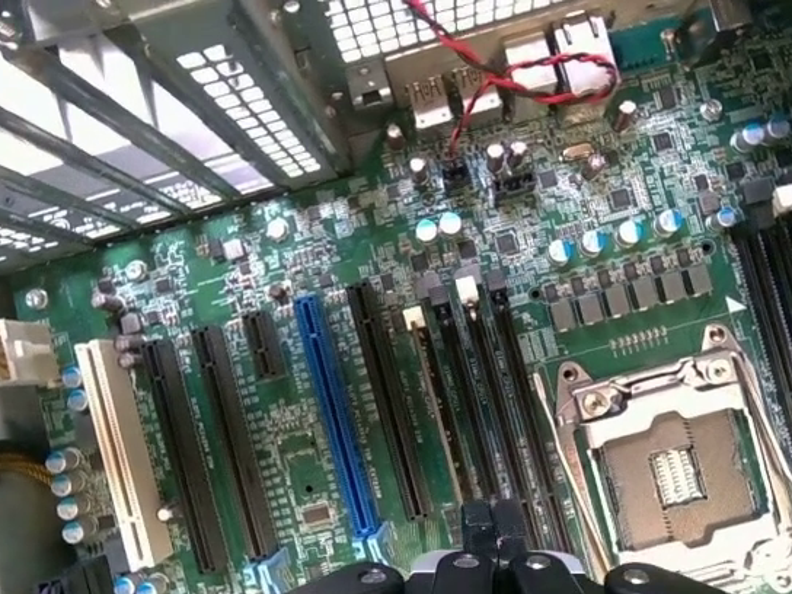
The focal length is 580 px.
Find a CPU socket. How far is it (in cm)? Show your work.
Location: (680, 473)
Edges: (600, 504), (776, 437)
Size in the image = sqrt((776 - 600)^2 + (504 - 437)^2) = 188 px
Actual size ≈ 6.8 cm
Depth = focal length * actual size / size in the image = 580 * 6.8 / 188 = 21.0 cm
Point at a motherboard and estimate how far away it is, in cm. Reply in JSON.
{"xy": [562, 293], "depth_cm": 21.4}
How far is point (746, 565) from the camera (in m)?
0.207
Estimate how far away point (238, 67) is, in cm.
13.5
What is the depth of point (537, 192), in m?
0.217
